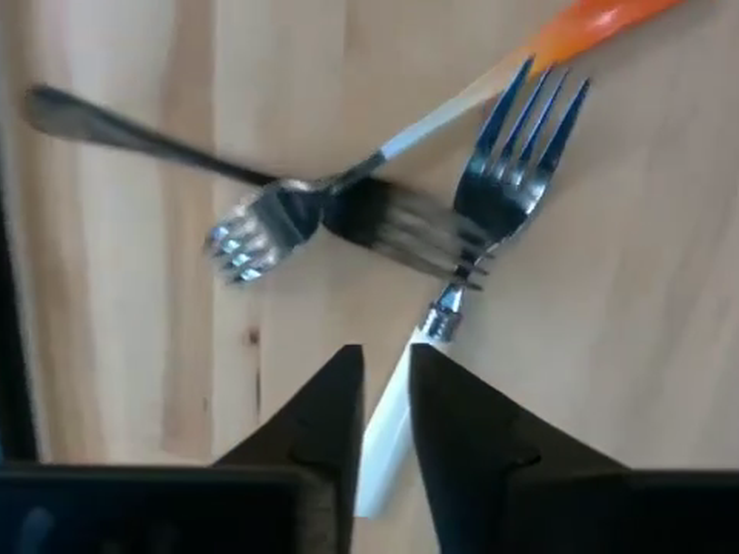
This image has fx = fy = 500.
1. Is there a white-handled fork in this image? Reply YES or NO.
YES
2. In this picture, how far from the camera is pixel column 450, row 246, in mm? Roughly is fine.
approx. 154 mm
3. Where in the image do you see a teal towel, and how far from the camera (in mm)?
I can't answer that: there isn't a teal towel in the photo.
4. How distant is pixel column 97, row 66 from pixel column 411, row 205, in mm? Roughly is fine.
approx. 115 mm
